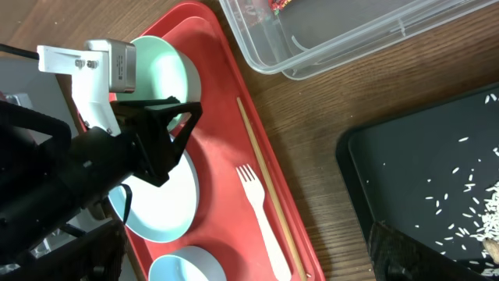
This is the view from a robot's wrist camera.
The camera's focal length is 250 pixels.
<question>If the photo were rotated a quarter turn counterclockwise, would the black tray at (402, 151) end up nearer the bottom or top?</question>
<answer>top</answer>
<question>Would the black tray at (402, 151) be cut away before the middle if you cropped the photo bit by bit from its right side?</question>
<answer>yes</answer>
